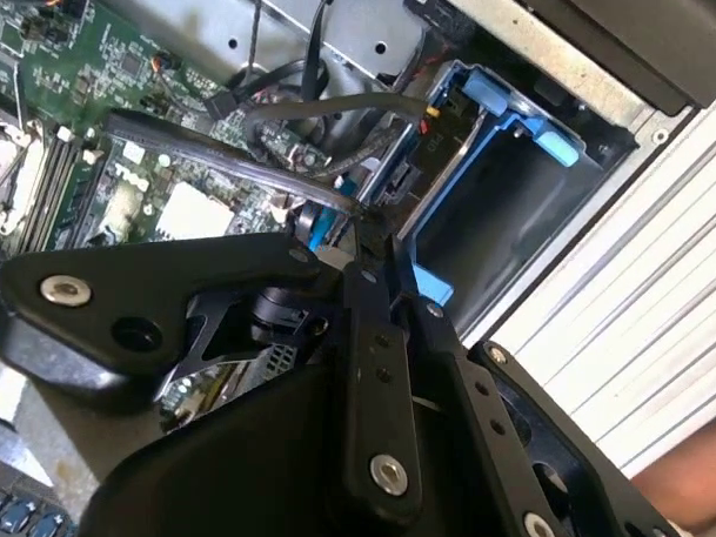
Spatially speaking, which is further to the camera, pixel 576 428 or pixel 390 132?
pixel 390 132

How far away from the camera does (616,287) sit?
351 millimetres

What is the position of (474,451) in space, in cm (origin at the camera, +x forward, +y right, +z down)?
(7.6, 1.9, 3.0)

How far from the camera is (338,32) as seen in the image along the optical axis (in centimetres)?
21.3

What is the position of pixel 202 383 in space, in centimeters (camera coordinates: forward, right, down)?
(39.3, -13.2, 9.8)

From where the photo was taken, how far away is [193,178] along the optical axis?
0.329m

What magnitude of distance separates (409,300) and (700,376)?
0.372 metres

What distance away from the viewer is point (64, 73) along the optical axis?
0.310 meters

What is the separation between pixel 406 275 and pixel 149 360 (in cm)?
8.2

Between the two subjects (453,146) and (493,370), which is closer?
(493,370)

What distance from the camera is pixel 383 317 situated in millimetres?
100

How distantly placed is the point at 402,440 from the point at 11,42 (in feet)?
1.231

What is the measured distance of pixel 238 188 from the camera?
329 millimetres

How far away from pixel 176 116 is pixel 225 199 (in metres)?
0.063

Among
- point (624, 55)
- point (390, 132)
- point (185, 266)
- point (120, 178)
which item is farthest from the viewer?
point (120, 178)

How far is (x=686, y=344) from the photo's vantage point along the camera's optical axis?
364mm

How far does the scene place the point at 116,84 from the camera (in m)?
0.309

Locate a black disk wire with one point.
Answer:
(255, 169)
